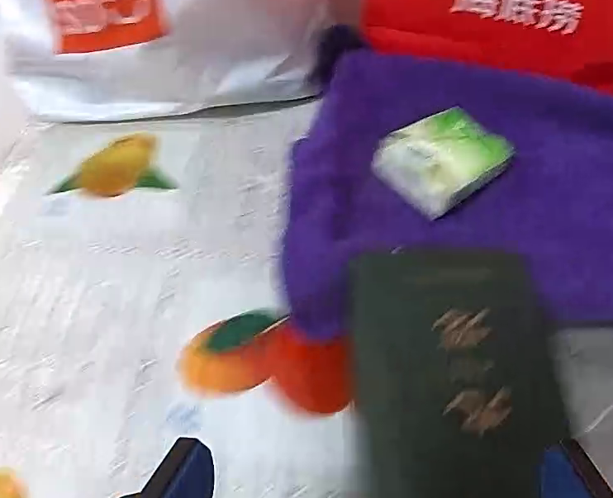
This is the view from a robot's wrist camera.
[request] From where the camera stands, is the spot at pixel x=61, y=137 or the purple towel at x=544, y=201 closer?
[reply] Weighing the spot at pixel x=61, y=137 against the purple towel at x=544, y=201 for camera distance, the nearer is the purple towel at x=544, y=201.
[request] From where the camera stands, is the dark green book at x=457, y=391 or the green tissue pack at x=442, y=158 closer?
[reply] Weighing the dark green book at x=457, y=391 against the green tissue pack at x=442, y=158 for camera distance, the nearer is the dark green book.
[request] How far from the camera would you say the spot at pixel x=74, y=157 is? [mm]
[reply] Relative to the camera, the spot at pixel x=74, y=157 sits at a depth of 338 mm.
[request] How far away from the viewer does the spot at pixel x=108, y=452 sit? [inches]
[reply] The z-distance from the camera to the spot at pixel x=108, y=452 is 8 in.
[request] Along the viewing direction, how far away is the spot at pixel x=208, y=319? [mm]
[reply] The spot at pixel x=208, y=319 lies at roughly 255 mm from the camera.
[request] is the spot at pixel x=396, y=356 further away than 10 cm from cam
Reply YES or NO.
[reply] YES
